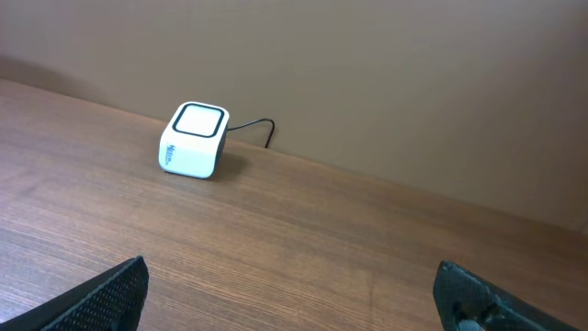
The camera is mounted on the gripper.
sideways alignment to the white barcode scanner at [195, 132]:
0.155 metres left
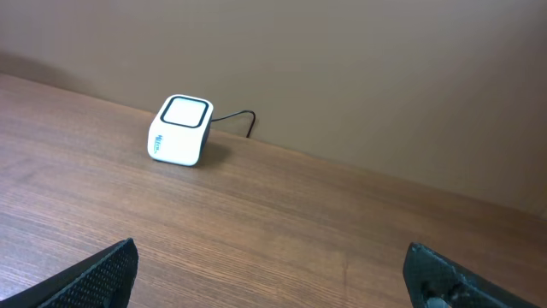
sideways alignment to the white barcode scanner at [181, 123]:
0.155 metres left
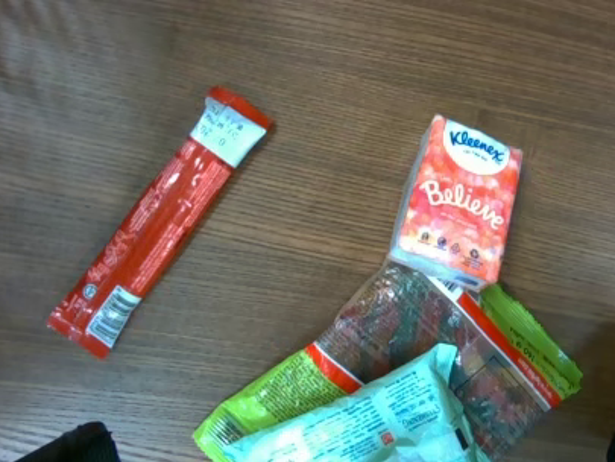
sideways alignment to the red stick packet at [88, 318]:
0.142 metres left
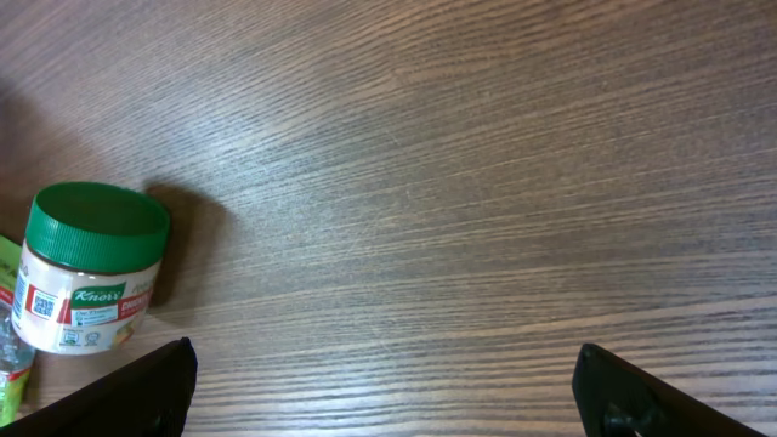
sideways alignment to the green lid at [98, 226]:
0.150 metres left
